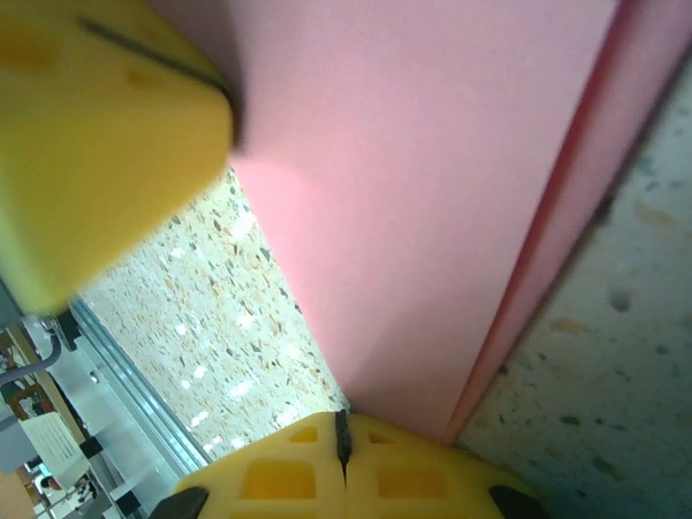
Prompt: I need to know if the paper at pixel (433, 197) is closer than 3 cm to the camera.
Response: nope

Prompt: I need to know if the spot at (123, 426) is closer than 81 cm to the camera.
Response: yep

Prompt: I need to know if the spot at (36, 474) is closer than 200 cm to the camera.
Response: nope

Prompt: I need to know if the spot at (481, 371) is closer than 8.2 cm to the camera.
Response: yep

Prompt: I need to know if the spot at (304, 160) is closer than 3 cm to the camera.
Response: nope

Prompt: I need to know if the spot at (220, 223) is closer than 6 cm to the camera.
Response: nope

